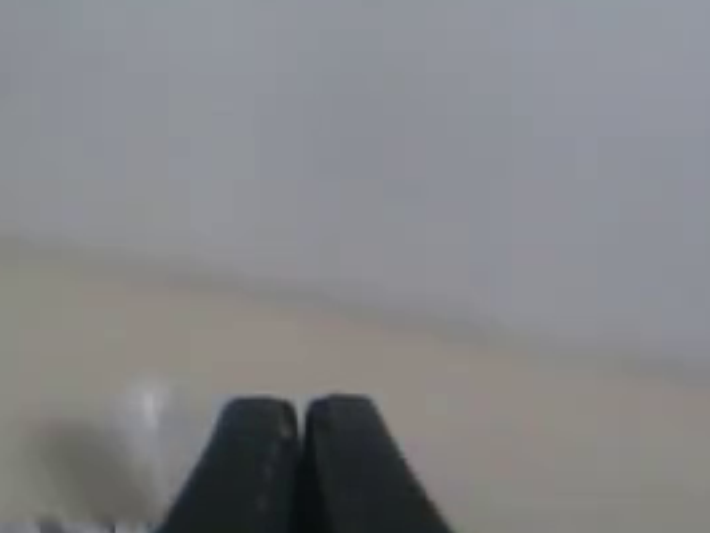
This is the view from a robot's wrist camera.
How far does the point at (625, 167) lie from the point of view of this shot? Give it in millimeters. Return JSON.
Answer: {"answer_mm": 666}
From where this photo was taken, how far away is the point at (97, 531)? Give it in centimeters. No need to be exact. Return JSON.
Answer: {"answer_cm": 51}
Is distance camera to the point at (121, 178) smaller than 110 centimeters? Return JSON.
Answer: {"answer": true}
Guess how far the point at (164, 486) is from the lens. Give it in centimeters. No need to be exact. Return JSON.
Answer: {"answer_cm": 63}
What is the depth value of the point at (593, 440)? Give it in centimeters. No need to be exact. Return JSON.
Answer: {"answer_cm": 67}
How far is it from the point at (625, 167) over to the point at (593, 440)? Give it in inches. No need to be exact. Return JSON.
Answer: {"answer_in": 5}
